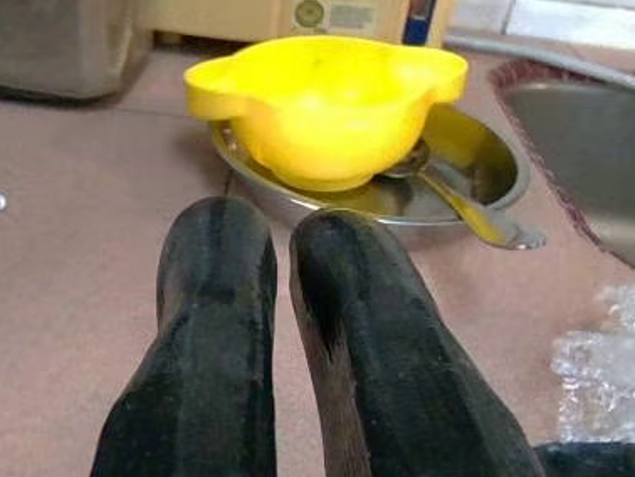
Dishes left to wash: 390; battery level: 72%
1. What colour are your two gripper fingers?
Black
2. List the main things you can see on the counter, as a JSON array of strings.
["yellow bowl with handles", "shallow metal dish", "metal spoon", "sink", "crumpled clear plastic"]
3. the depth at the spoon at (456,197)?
~30.6cm
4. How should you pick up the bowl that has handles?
Grip it gently by one of its side handles and lift it straight up, keeping it level.
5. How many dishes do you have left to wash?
I have 390 dishes left to wash.
